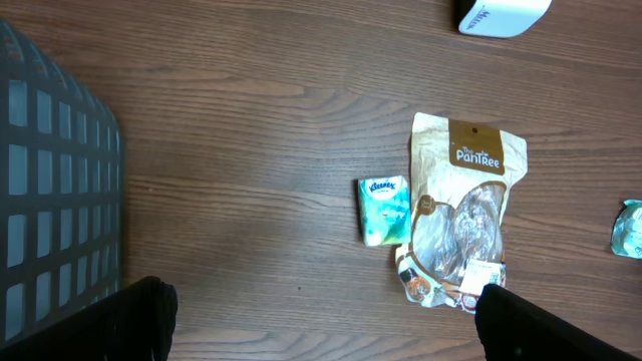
Query: What's the camera-distance offset of the brown pouch at pixel (461,210) beyond the dark basket at pixel (60,201), in centimeters? Return JSON.
Result: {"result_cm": 16.3}
Query: How far is the small tissue pack at pixel (384,210) from me, looking through this camera, in centimeters? Return JSON.
Result: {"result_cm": 36.1}
Query: Depth reading at the spot at pixel (208,76), in centimeters? Return JSON.
Result: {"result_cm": 36.8}
Query: which is deeper the spot at pixel (30,189) or the spot at pixel (446,85)
Return JSON.
Result: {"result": "spot at pixel (446,85)"}
Query: Work out how far the spot at pixel (107,243) is from the camera's viewpoint. In centimeters, please. Return JSON.
Result: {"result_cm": 29.7}
Query: Quick one: depth of the spot at pixel (505,174), in centimeters? Return JSON.
Result: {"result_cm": 38.4}
